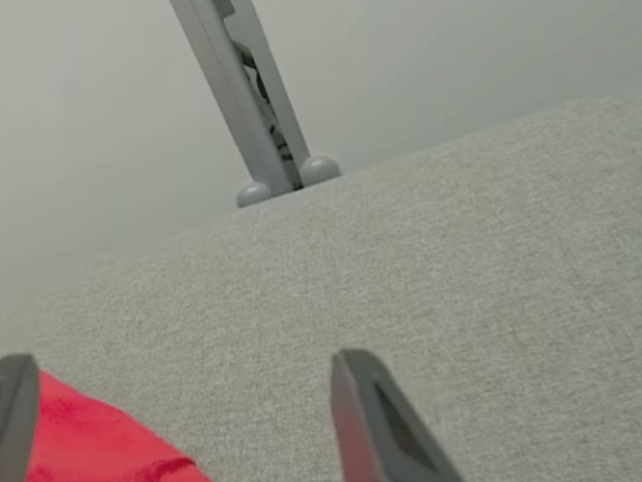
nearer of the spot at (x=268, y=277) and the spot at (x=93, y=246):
spot at (x=268, y=277)
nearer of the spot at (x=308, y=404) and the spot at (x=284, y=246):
spot at (x=308, y=404)
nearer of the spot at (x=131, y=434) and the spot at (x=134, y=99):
spot at (x=131, y=434)
